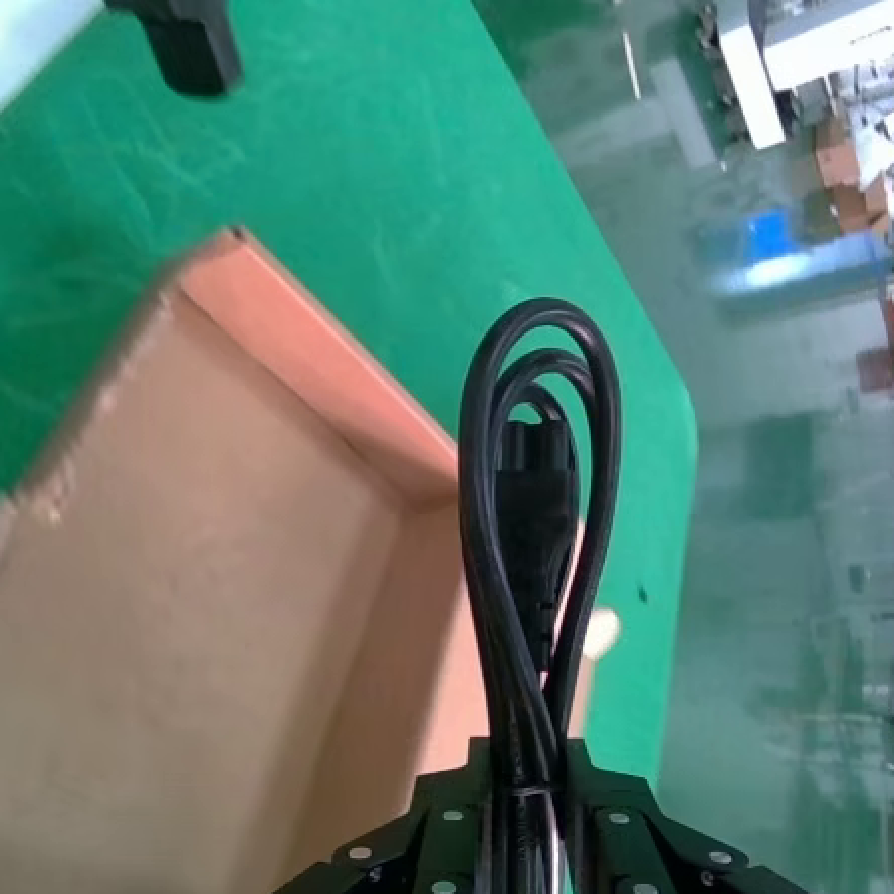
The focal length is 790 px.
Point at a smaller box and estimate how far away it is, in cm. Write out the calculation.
Location: (834, 149)
Edge pixels: (827, 120), (843, 184)
Size in pixels = sqrt((843 - 827)^2 + (184 - 120)^2) = 66 px
Physical size: about 44.4 cm
Distance = focal length * physical size / size in pixels = 790 * 44.4 / 66 = 531.5 cm
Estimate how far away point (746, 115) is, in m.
3.83
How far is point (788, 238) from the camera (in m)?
4.49
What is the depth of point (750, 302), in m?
3.70
